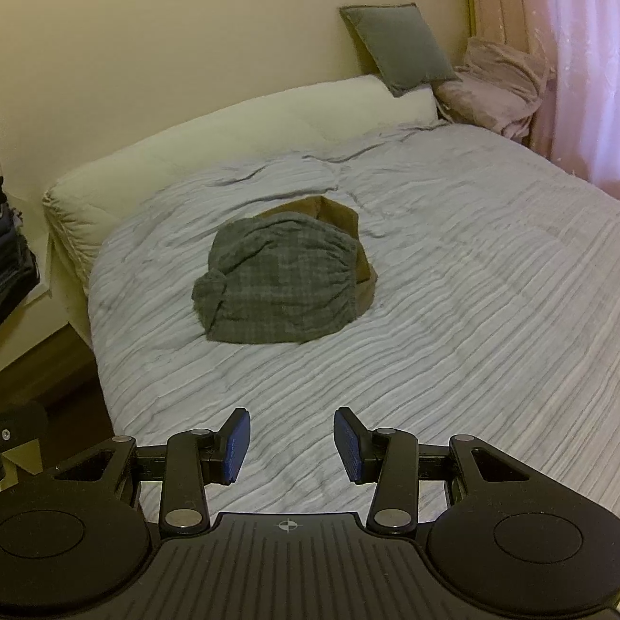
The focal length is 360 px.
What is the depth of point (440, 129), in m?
1.082
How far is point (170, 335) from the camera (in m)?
0.621
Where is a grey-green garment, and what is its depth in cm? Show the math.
Position in the image: (279, 281)
Endpoints: (200, 277), (356, 277)
Apparent size = 356 - 200 = 156 px
Physical size ≈ 28.4 cm
Depth = focal length · physical size / apparent size = 360 · 28.4 / 156 = 65.5 cm
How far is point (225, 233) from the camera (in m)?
0.662
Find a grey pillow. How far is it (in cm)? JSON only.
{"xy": [406, 52], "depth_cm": 100.5}
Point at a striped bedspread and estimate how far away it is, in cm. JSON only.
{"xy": [517, 319], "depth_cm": 53.5}
